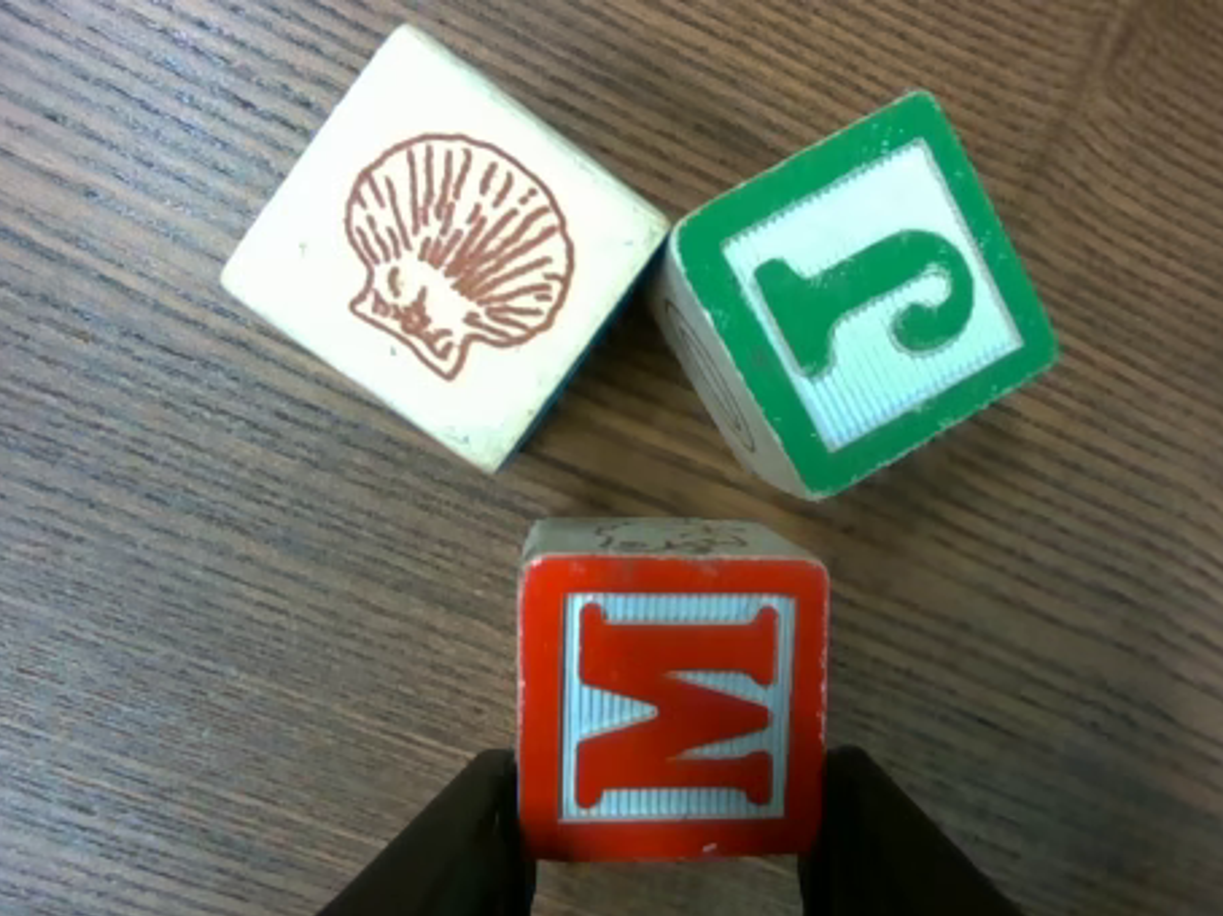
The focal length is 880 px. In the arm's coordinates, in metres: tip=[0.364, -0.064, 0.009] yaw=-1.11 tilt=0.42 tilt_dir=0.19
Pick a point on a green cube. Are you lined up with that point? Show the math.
Green cube: at (847, 308)
Where the gripper would land: (670, 795)
Offset right in the picture: about 0.016 m
Offset up in the picture: about 0.051 m
Picture right, in the arm's axes = (cos(yaw), sin(yaw)) = (cos(-1.11), sin(-1.11)) = (0.445, -0.896)
Picture up, in the arm's axes = (-sin(yaw), cos(yaw)) = (0.896, 0.445)
Move = offset right * picture right + offset up * picture up = 0.016 * (0.445, -0.896) + 0.051 * (0.896, 0.445) = (0.053, 0.008) m
Goal = tip + move = (0.364, -0.064) + (0.053, 0.008) = (0.417, -0.056) m
Length of the move = sqrt(0.053^2 + 0.008^2) = 0.054 m
Lined up (within 0.02 m)? 0.054 >= 0.02, so no
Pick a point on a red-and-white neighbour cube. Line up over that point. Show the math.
Red-and-white neighbour cube: at (672, 604)
Where the gripper would land: (670, 795)
Offset right in the picture: about -0.001 m
Offset up in the picture: about 0.024 m
Picture right, in the arm's axes = (cos(yaw), sin(yaw)) = (cos(-1.11), sin(-1.11)) = (0.445, -0.896)
Picture up, in the arm's axes = (-sin(yaw), cos(yaw)) = (0.896, 0.445)
Move = offset right * picture right + offset up * picture up = -0.001 * (0.445, -0.896) + 0.024 * (0.896, 0.445) = (0.021, 0.012) m
Goal = tip + move = (0.364, -0.064) + (0.021, 0.012) = (0.385, -0.052) m
Length of the move = sqrt(0.021^2 + 0.012^2) = 0.024 m
Already lined up (within 0.02 m)? 0.024 >= 0.02, so no
